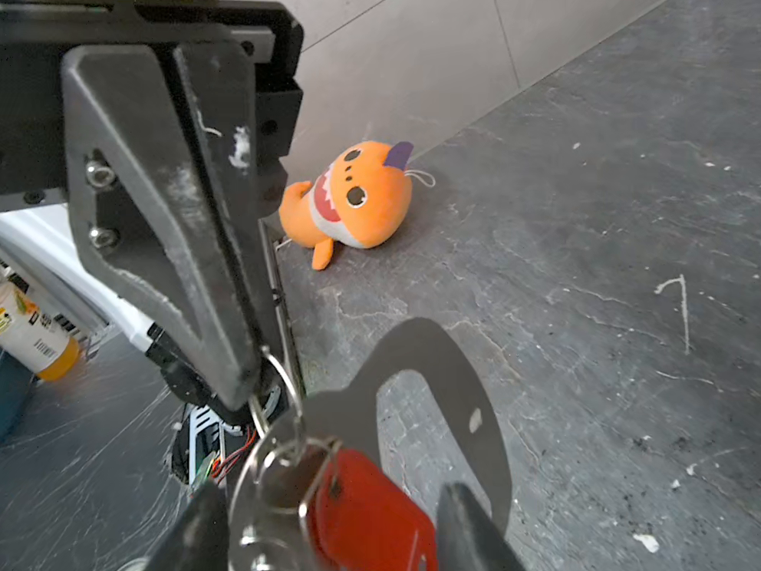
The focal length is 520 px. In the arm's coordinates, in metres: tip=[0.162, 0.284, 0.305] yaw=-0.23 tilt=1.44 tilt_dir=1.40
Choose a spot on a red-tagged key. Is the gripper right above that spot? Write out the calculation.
Red-tagged key: at (377, 537)
Where the gripper would land: (370, 554)
Offset right in the picture ≈ 0.001 m
Offset up in the picture ≈ 0.004 m
Picture right, in the arm's axes = (cos(yaw), sin(yaw)) = (cos(-0.23), sin(-0.23)) = (0.974, -0.228)
Picture up, in the arm's axes = (-sin(yaw), cos(yaw)) = (0.228, 0.974)
Move = offset right × picture right + offset up × picture up = 0.001 × (0.974, -0.228) + 0.004 × (0.228, 0.974) = (0.002, 0.004) m
New position = tip + move = (0.162, 0.284) + (0.002, 0.004) = (0.164, 0.288) m
Length of the move = √(0.002² + 0.004²) = 0.004 m
Lined up (within 0.02 m)? 0.004 < 0.02, so yes
